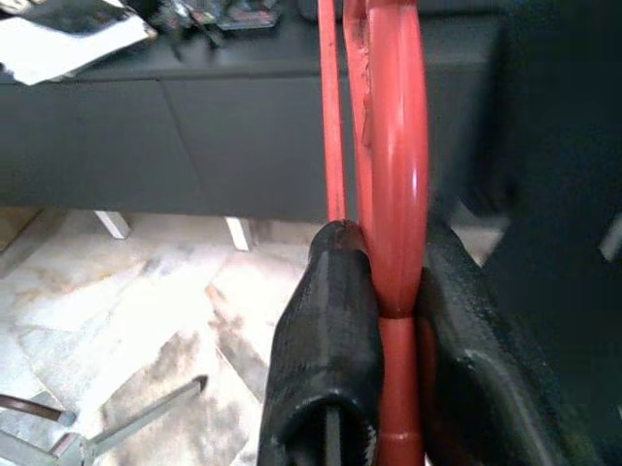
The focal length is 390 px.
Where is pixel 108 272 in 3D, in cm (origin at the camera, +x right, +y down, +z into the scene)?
(-58.2, 12.3, 112.3)

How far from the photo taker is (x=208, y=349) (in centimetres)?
91.8

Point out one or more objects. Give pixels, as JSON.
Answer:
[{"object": "red hanger", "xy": [394, 184]}]

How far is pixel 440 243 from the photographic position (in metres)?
0.072

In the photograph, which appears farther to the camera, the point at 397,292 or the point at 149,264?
the point at 149,264

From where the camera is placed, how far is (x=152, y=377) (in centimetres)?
88.6

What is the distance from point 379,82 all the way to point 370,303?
1.39 inches

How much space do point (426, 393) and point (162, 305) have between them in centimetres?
105.3

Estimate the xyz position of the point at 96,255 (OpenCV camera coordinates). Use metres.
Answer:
(-0.644, 0.079, 1.176)

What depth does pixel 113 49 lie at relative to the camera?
682 mm

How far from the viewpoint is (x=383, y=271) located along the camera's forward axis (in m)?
0.064

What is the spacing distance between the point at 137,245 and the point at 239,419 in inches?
25.13

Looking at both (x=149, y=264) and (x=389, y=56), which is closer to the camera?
(x=389, y=56)

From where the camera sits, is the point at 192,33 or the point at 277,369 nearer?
the point at 277,369

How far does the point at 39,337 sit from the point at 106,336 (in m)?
0.180

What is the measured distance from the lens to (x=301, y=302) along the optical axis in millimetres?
62

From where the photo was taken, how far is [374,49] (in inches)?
2.51

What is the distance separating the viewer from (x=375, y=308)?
6.2cm
